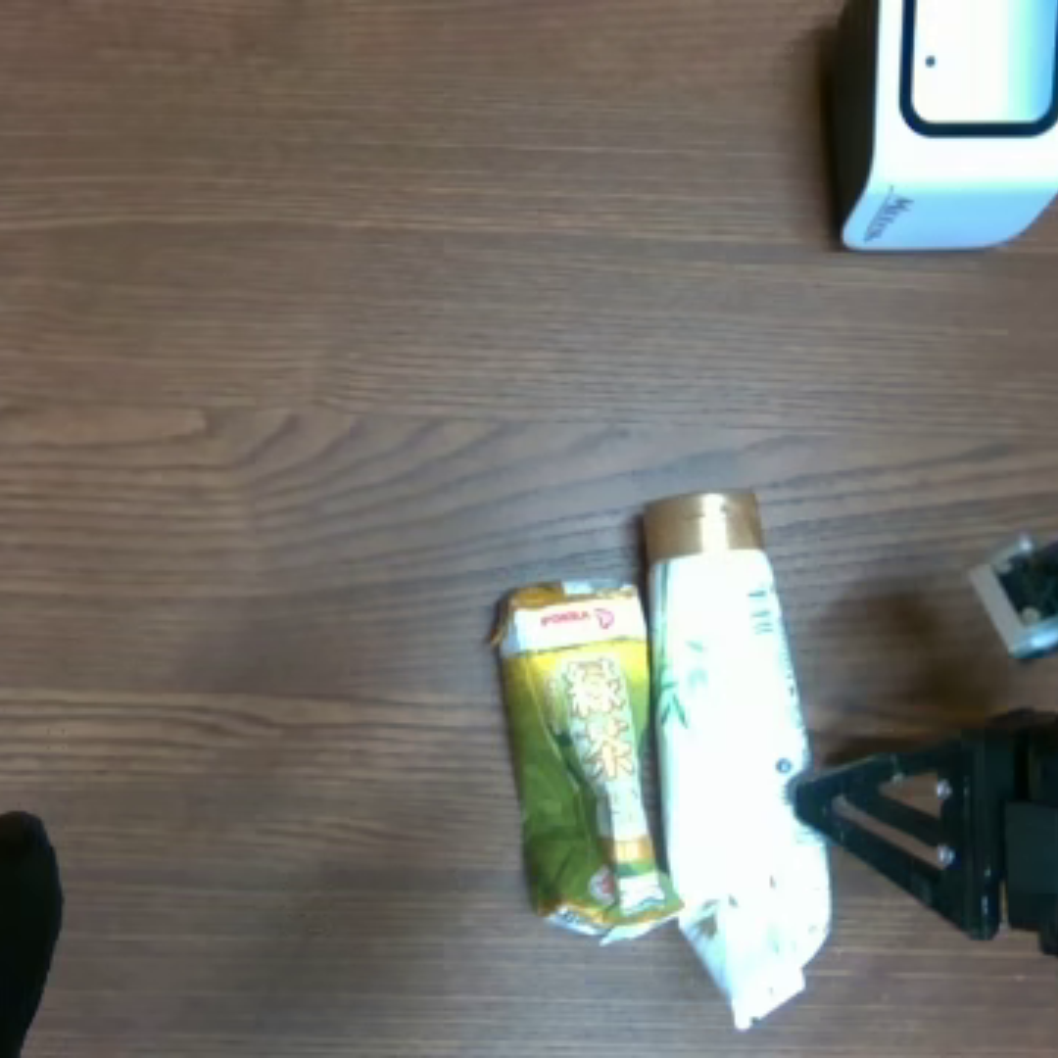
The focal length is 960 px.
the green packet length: 13.5 centimetres
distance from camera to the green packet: 37.3 centimetres
